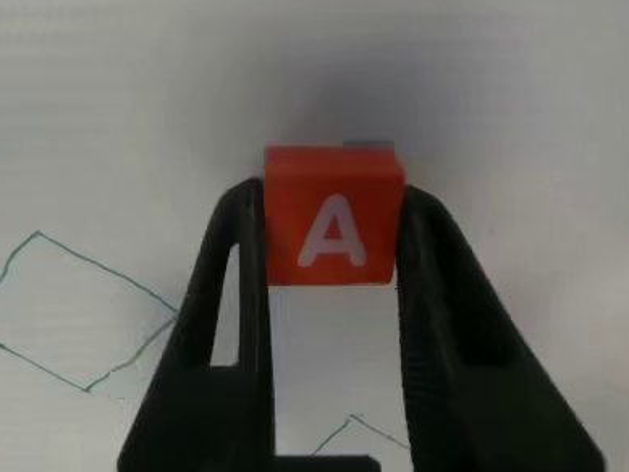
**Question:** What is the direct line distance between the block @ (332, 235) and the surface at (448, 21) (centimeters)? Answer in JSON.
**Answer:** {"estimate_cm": 5.2}

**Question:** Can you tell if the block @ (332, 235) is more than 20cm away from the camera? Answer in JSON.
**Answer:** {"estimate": false}

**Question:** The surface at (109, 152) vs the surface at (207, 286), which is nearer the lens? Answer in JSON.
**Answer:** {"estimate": "surface at (207, 286)"}

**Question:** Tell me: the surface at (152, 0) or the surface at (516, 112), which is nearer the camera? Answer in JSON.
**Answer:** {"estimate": "surface at (152, 0)"}

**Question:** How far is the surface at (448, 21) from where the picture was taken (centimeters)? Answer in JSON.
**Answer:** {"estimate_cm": 11.1}

